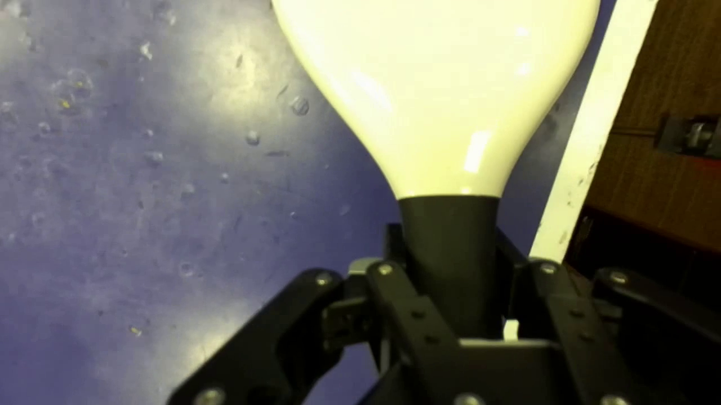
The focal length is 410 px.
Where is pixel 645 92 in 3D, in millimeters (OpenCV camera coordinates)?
(629, -248, 925)

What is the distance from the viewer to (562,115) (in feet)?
0.761

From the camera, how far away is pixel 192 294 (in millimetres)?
263

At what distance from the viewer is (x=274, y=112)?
24.0cm

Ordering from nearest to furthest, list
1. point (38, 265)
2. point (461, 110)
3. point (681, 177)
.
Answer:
point (461, 110), point (38, 265), point (681, 177)

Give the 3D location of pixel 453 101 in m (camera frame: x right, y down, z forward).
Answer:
(0.031, -0.035, 0.142)

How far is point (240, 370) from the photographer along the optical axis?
0.085 meters

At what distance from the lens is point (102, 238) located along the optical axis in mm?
259

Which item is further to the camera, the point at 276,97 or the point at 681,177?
the point at 681,177

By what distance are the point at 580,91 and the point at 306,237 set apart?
0.583 feet

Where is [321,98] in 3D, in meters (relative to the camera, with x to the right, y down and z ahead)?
(-0.025, -0.060, 0.238)

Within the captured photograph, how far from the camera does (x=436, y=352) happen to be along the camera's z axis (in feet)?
0.271

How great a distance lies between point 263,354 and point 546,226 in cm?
20.2

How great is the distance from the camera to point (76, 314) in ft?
0.884

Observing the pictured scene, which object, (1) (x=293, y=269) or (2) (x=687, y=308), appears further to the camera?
(1) (x=293, y=269)

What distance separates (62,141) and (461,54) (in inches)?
9.49

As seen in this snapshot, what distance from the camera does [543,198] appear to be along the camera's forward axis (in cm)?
24.1

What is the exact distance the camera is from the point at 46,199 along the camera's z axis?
0.256 m

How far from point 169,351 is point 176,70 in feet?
0.588

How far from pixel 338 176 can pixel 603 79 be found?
15.6cm

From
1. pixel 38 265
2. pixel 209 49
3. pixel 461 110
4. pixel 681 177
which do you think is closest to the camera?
pixel 461 110

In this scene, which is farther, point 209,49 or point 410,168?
point 209,49
